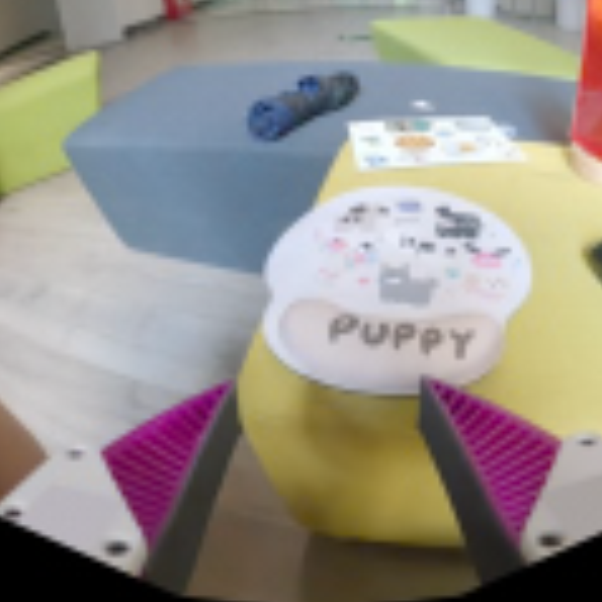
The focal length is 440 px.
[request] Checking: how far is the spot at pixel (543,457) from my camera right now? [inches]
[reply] 3.8
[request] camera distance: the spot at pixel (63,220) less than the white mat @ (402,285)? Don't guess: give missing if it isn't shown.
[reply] No
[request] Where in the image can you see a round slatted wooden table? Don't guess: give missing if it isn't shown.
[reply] missing
